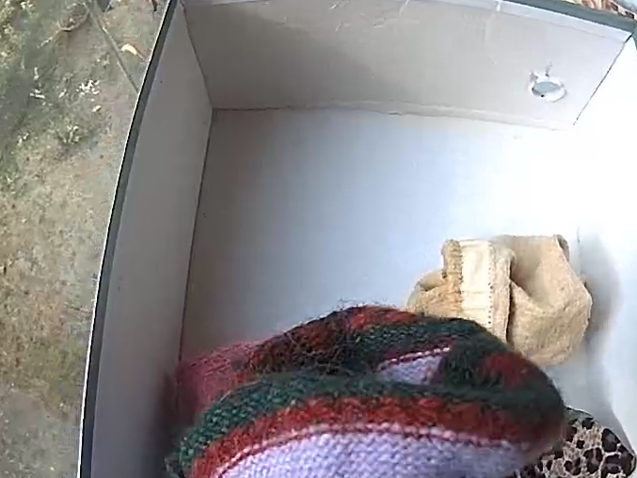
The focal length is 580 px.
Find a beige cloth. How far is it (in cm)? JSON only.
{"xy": [518, 287], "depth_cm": 23.6}
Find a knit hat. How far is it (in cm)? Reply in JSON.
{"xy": [377, 427], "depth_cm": 7.7}
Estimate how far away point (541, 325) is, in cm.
23.4
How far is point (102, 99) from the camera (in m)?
1.179
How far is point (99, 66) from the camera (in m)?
1.200
